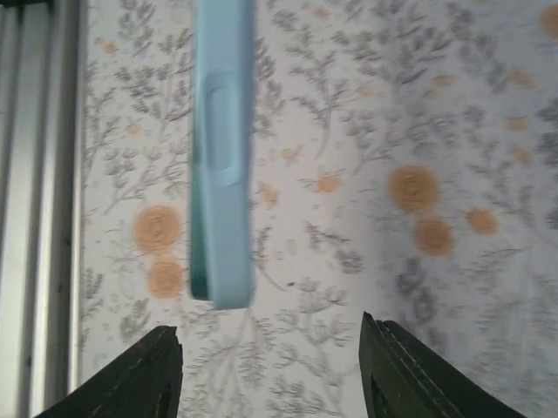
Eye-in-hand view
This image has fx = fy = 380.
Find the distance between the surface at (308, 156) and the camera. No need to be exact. Roughly 31 cm
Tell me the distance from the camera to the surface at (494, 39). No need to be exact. Roughly 34 cm
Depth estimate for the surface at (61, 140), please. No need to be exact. Roughly 32 cm
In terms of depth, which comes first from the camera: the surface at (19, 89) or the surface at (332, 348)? The surface at (332, 348)
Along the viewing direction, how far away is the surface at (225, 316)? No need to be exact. Roughly 27 cm
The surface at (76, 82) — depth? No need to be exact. Roughly 35 cm
